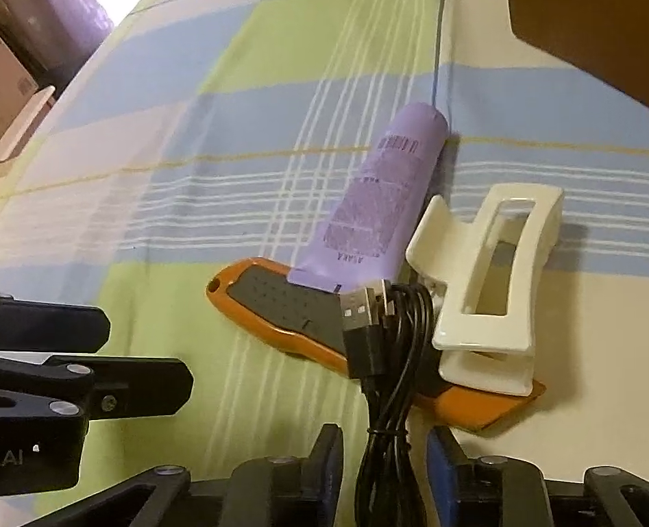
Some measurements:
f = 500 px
Q1. What is the distance between the camera and the spot at [206, 113]?
A1. Roughly 34.2 cm.

Q2. What is the distance between the camera and the spot at [157, 246]?
A2. Roughly 27.7 cm.

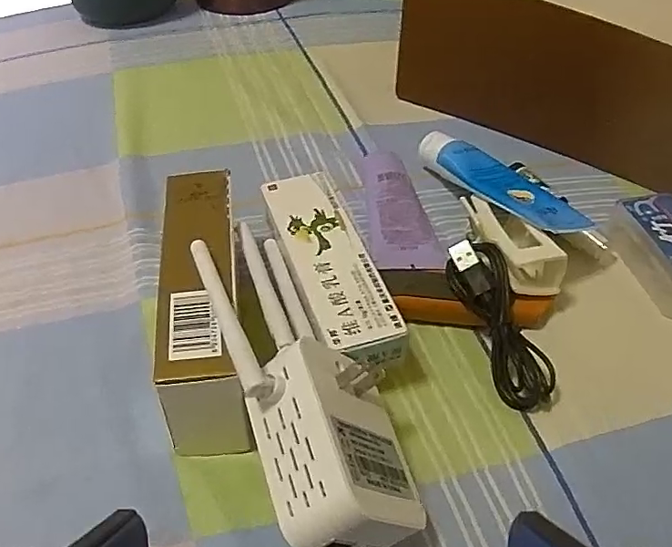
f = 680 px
Q3. What is the distance between the camera and the spot at [87, 314]?
A3. Roughly 36.7 cm.

Q4. What is the distance between the camera and the spot at [211, 501]?
A4. Roughly 29.2 cm.

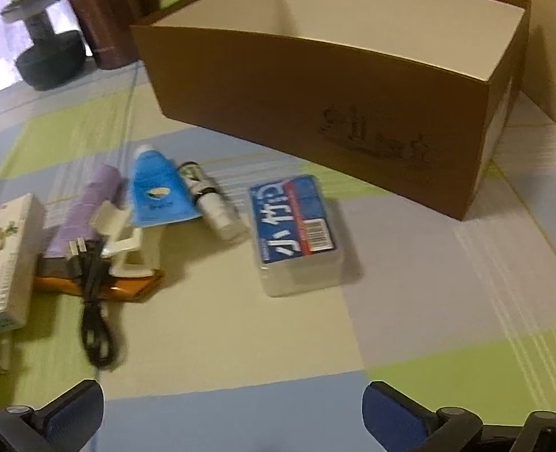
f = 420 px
Q5. What is the distance between the camera and the spot at [218, 364]?
A5. Roughly 24.6 cm.

Q6. What is the distance between the camera and the spot at [269, 303]?
A6. Roughly 27.4 cm.

